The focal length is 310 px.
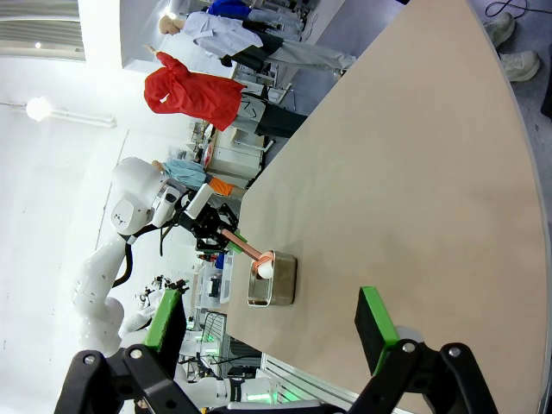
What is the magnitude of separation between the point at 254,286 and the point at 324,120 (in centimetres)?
44.8

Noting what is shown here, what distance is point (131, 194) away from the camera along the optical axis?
649 mm

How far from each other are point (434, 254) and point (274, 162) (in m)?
0.725

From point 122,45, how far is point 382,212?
4461 mm

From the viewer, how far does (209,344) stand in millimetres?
2094

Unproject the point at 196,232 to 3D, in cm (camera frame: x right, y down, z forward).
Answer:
(-18.2, 4.7, 68.7)

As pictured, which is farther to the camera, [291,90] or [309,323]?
[291,90]

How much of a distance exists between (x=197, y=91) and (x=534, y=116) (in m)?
2.207

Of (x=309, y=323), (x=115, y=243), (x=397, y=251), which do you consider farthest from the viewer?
(x=115, y=243)

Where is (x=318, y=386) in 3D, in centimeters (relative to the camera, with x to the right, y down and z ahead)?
(11.0, 46.6, 73.7)

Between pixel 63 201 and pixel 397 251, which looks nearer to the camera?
pixel 397 251

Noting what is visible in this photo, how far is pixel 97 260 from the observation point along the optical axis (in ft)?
1.985

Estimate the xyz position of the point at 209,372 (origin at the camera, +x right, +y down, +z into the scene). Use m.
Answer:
(-0.487, 1.151, 2.003)

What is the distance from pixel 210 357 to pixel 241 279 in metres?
1.222

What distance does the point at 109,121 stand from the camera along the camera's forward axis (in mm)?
4873

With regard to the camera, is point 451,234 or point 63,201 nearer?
point 451,234

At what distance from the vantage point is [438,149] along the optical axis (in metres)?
0.337

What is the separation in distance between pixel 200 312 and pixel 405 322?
298.6cm

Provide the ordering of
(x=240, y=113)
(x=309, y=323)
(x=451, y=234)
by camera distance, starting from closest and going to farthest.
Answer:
1. (x=451, y=234)
2. (x=309, y=323)
3. (x=240, y=113)

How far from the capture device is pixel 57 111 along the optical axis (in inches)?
173.43

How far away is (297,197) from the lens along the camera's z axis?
75.6cm

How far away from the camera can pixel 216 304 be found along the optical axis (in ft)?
7.940

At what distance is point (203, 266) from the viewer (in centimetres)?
273.4
